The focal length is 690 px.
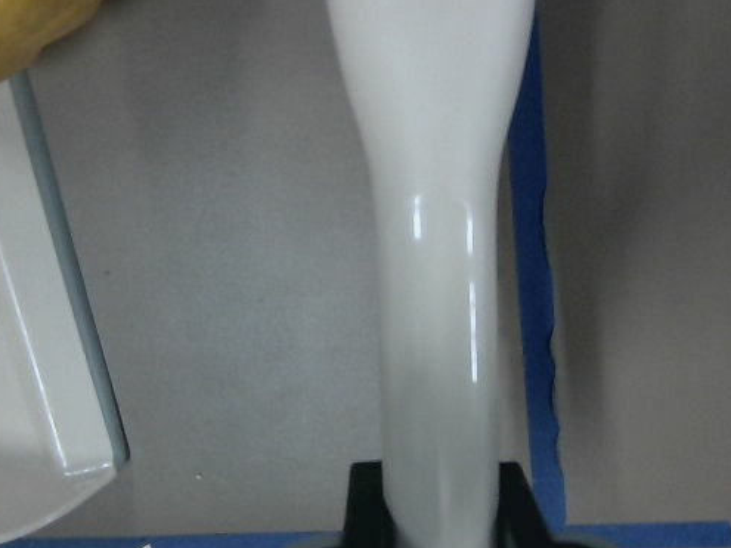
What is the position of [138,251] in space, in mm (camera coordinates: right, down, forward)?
(-70, -7, 214)

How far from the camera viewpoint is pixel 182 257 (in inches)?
8.33

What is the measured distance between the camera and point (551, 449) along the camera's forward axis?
211 millimetres

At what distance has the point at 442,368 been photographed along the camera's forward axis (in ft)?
0.443

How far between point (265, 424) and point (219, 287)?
0.157 feet

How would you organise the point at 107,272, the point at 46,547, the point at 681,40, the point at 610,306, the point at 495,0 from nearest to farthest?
the point at 495,0 < the point at 681,40 < the point at 610,306 < the point at 107,272 < the point at 46,547

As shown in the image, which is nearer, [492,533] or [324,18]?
[492,533]

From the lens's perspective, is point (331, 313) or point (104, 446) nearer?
point (331, 313)

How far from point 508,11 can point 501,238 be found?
0.250 ft

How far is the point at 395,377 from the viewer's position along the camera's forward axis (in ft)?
0.454

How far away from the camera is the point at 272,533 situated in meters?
0.237

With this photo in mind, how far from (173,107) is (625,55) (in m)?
0.125

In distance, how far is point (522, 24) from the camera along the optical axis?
0.442ft

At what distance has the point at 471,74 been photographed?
13.2cm

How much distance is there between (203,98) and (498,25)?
0.317 ft

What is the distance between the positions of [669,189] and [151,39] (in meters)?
0.150

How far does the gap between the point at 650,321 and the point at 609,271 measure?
0.019 metres

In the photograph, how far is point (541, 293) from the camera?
19.8 centimetres

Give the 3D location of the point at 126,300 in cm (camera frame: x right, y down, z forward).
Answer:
(-7.6, 0.8, 22.0)

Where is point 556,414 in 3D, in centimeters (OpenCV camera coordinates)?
(5.8, 4.3, 20.8)

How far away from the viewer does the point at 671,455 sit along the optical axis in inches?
8.10

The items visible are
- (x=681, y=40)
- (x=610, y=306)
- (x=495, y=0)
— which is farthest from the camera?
(x=610, y=306)

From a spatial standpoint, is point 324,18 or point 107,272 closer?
point 324,18
